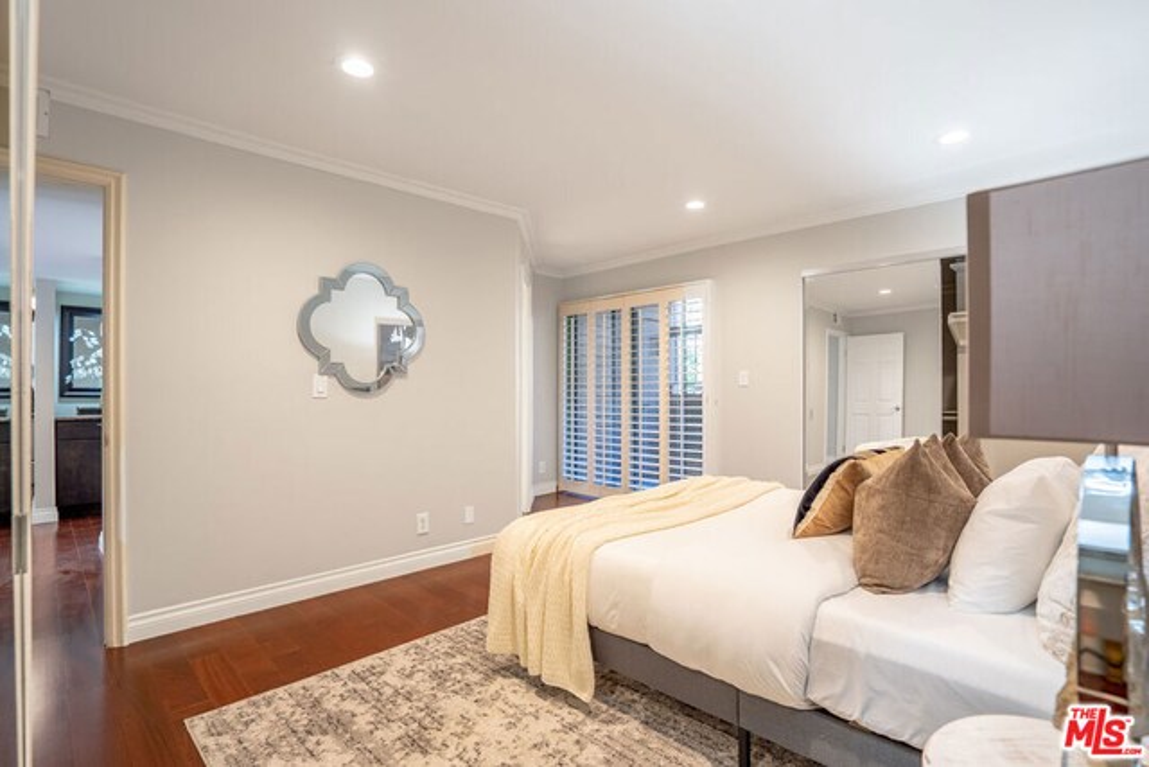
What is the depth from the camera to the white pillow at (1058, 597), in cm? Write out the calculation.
Opposite edges: (1070, 519), (1066, 663)
Physical size across the view: about 33.0 cm
Size in the image = sqrt((1070 - 1066)^2 + (663 - 519)^2) = 144 px
Focal length: about 560 px
Distance from the camera = focal length * physical size / size in the image = 560 * 33.0 / 144 = 128.3 cm
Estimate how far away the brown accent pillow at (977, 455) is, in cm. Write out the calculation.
Opposite edges: (965, 434), (989, 481)
Physical size across the view: about 19.4 cm
Size in the image = sqrt((989 - 965)^2 + (481 - 434)^2) = 53 px
Distance from the camera = focal length * physical size / size in the image = 560 * 19.4 / 53 = 205.0 cm
